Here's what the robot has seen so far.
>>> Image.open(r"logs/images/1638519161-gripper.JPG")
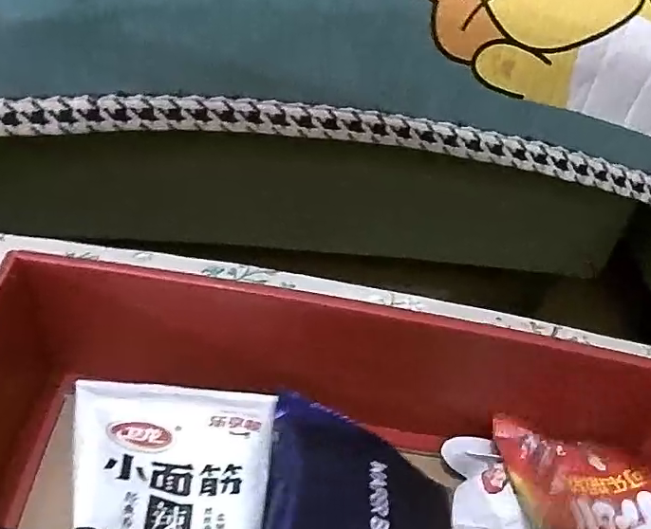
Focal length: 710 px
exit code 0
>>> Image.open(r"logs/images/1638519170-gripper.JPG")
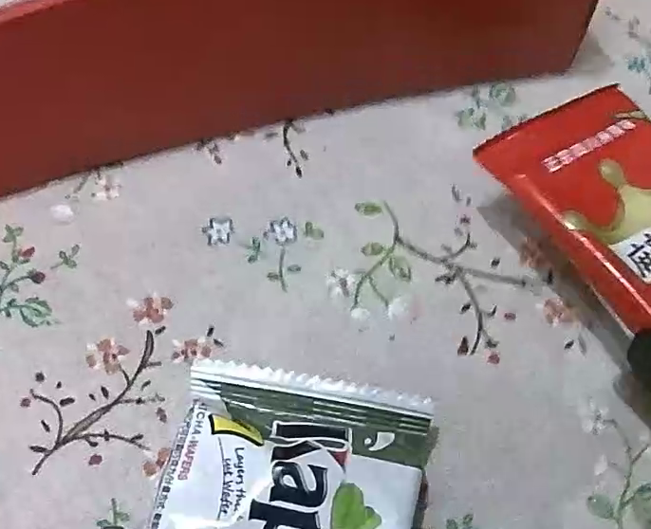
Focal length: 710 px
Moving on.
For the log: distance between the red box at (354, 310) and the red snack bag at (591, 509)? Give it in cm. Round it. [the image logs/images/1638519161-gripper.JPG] 11 cm
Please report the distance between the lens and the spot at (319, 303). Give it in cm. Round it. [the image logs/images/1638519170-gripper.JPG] 19 cm
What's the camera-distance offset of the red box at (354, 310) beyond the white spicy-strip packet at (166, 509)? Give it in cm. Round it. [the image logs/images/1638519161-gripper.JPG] 5 cm
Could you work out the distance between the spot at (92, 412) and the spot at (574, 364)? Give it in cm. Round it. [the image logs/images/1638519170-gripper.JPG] 13 cm
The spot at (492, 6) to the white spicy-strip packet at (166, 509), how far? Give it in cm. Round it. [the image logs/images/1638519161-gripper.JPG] 37 cm
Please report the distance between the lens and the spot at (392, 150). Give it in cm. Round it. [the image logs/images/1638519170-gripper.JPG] 22 cm
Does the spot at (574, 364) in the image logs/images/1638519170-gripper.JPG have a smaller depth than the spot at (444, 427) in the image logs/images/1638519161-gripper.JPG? yes
